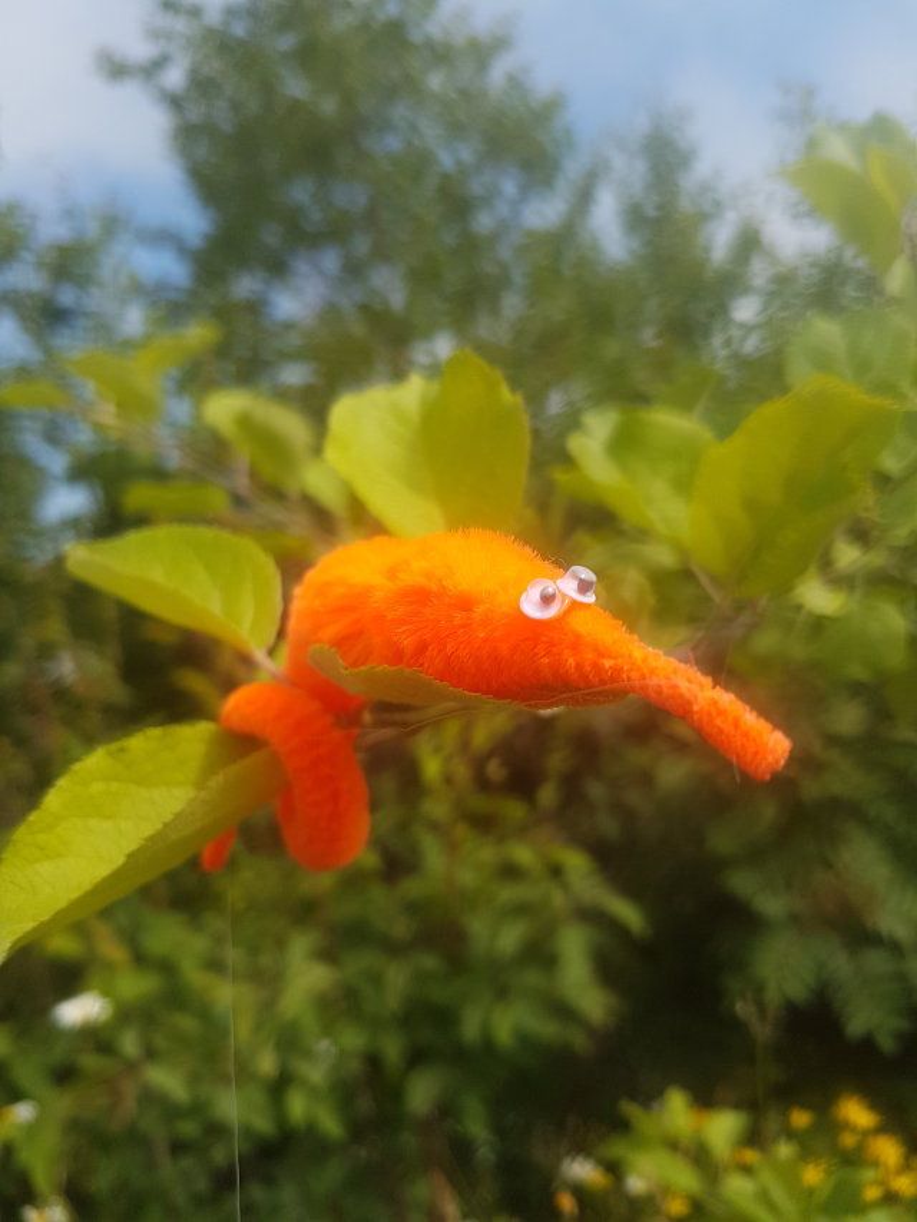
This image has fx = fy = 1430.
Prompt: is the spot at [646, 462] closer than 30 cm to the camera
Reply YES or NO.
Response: YES.

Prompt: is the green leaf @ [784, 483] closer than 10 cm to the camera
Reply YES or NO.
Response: NO.

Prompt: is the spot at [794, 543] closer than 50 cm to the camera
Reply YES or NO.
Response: YES.

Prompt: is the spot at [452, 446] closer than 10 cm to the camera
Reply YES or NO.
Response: NO.

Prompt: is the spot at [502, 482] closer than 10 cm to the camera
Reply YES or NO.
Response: NO.

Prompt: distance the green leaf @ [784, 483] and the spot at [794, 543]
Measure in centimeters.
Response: 1

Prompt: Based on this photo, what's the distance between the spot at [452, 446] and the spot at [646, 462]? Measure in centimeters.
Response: 4

